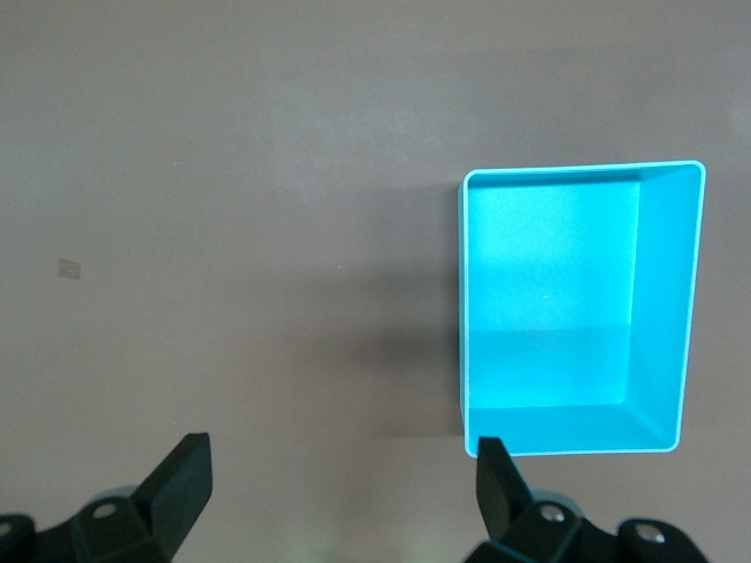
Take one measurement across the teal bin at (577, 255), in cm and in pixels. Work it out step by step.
Physical span ≈ 24.6 cm
Opposite edges: (459, 309), (691, 307)
Span in the image = sqrt((691 - 459)^2 + (309 - 307)^2) = 232 px
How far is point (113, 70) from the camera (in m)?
0.54
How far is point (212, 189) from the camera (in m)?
0.56
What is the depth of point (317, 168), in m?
0.55
